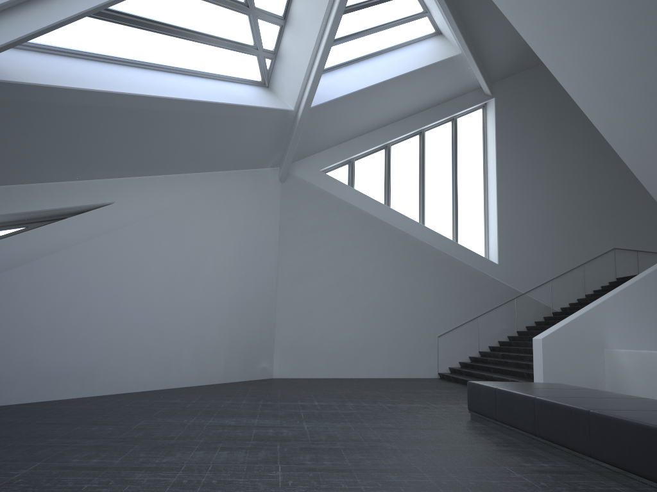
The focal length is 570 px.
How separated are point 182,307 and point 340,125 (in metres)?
7.31

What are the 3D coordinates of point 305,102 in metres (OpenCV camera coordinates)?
(-0.57, -3.64, 14.36)

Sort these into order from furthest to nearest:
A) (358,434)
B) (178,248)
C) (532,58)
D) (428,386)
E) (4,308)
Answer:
(532,58) → (428,386) → (178,248) → (4,308) → (358,434)

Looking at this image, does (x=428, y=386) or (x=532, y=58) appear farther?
(x=532, y=58)

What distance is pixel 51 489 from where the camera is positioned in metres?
4.28

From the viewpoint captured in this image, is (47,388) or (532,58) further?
(532,58)

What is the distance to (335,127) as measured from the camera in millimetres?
16596

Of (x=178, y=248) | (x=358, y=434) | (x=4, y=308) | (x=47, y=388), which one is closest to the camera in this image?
(x=358, y=434)

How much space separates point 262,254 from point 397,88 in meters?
6.34

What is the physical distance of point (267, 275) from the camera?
51.5 feet

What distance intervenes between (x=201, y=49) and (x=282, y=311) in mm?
7313

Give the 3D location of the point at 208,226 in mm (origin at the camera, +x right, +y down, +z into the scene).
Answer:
(-2844, -463, 13453)

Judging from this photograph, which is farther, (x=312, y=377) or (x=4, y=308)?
(x=312, y=377)

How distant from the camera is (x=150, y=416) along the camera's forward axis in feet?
26.6

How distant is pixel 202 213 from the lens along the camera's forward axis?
43.6 ft

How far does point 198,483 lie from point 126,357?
7.08m

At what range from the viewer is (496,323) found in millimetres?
18586

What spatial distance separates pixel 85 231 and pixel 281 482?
24.0 ft

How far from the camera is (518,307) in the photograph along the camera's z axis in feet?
62.3

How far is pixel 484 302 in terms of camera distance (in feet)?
60.8

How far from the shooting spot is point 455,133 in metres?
19.6

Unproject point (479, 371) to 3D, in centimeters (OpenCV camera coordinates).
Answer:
(424, 352, 1595)

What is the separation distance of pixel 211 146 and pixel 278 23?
3352mm
